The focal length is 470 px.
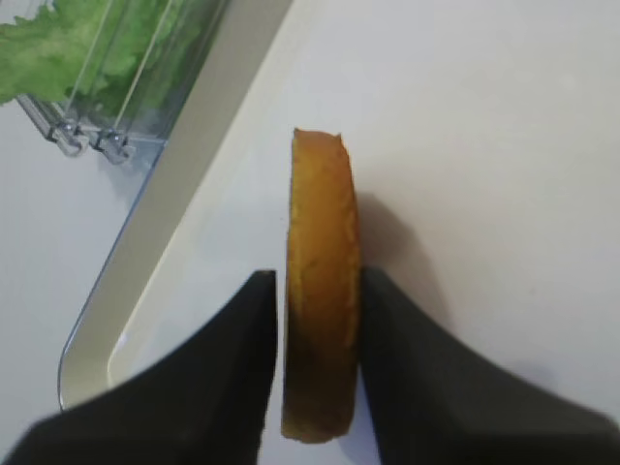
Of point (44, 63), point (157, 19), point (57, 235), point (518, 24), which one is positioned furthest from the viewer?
point (57, 235)

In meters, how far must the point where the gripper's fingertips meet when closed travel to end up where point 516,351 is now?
0.081

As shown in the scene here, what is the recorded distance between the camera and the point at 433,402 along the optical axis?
6.1 cm

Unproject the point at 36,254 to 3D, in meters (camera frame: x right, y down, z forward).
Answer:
(-0.208, 0.033, 0.362)

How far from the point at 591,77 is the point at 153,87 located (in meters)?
0.179

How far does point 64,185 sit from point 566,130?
12.82 inches

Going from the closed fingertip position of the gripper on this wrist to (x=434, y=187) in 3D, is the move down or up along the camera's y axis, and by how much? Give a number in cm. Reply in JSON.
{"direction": "up", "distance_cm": 3.7}

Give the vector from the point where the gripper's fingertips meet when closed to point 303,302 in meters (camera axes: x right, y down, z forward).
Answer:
(-0.003, -0.008, -0.016)

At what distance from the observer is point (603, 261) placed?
149 millimetres

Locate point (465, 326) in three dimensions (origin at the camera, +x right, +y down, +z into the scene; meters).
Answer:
(0.055, 0.042, 0.171)

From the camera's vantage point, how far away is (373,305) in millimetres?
99

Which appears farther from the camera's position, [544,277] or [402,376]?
[544,277]

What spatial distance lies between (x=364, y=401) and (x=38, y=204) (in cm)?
30.4

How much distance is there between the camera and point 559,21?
0.162 m

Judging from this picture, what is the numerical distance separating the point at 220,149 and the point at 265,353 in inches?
6.51

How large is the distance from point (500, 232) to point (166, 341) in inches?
7.31

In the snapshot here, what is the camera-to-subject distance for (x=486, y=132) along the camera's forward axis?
17.3cm

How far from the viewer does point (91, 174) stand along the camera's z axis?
0.329m

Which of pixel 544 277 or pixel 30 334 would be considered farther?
pixel 30 334

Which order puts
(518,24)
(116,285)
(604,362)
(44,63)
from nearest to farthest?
(604,362) < (518,24) < (44,63) < (116,285)

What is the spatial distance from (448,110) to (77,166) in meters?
0.270

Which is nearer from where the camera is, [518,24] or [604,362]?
[604,362]

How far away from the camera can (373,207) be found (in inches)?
7.74

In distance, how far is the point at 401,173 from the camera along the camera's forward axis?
191 mm

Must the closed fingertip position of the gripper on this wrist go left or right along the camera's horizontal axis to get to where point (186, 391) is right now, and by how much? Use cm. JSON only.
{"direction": "left", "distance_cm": 1.8}

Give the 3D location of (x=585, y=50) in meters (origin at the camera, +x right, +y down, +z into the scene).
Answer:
(0.090, -0.052, 0.157)

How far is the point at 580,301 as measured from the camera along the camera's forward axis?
0.498ft
